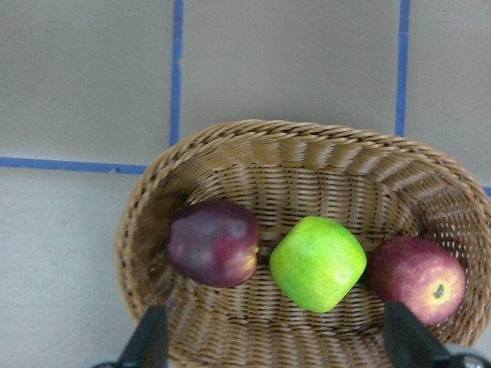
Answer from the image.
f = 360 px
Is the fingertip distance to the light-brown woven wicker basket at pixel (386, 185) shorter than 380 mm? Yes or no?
yes
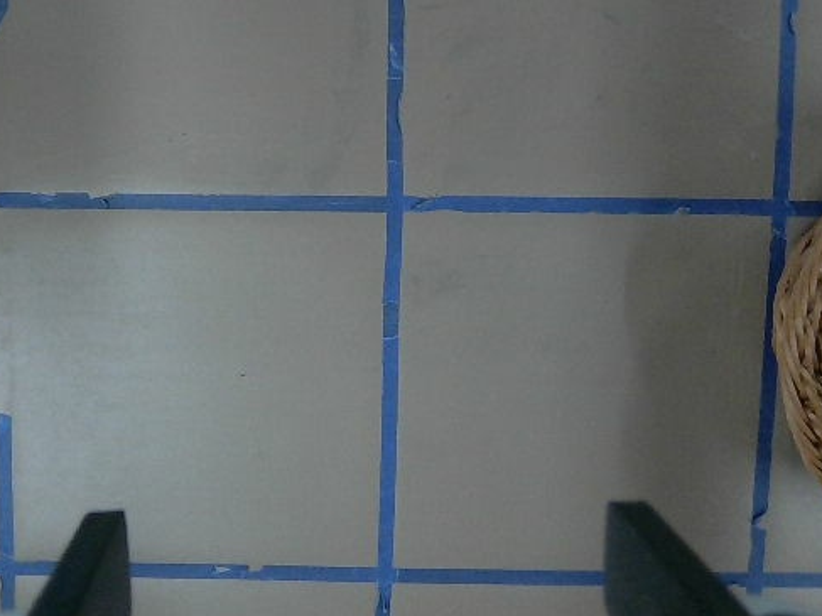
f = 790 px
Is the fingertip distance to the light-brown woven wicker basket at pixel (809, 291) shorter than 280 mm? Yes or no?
no
